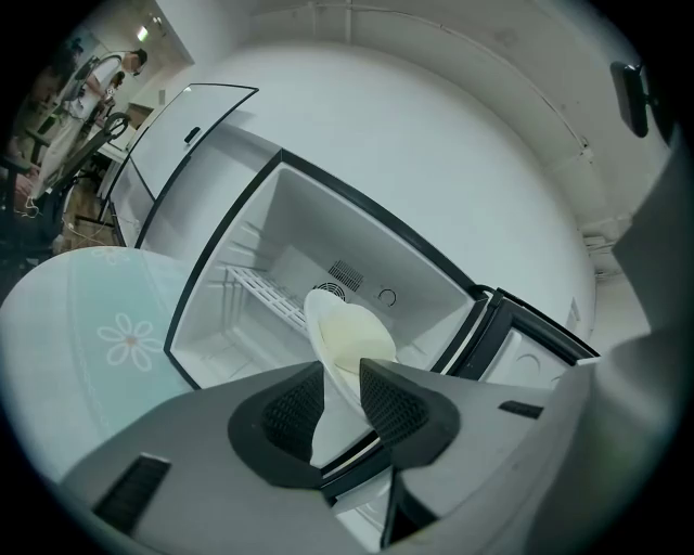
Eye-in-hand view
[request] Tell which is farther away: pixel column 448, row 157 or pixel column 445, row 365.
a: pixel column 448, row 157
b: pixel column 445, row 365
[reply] a: pixel column 448, row 157
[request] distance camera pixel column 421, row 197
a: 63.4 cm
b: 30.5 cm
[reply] a: 63.4 cm
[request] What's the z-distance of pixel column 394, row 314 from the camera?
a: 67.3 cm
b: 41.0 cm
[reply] b: 41.0 cm
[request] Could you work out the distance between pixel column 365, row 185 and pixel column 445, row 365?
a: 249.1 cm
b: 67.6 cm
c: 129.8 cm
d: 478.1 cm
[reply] b: 67.6 cm
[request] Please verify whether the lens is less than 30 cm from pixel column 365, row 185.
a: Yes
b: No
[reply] b: No
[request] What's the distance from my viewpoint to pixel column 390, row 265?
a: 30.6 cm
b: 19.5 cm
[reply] a: 30.6 cm
